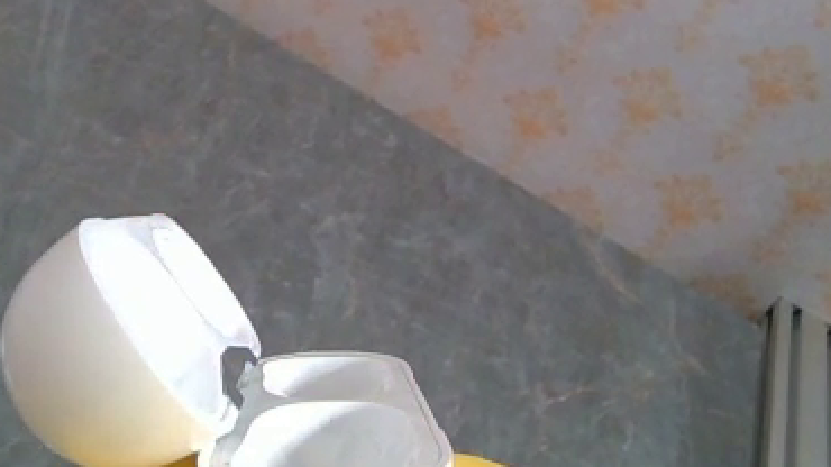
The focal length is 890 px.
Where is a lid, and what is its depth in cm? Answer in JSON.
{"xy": [122, 322], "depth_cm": 6.5}
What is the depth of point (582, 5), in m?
0.69
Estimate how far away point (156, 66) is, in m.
0.68
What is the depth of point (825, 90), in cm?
63.9
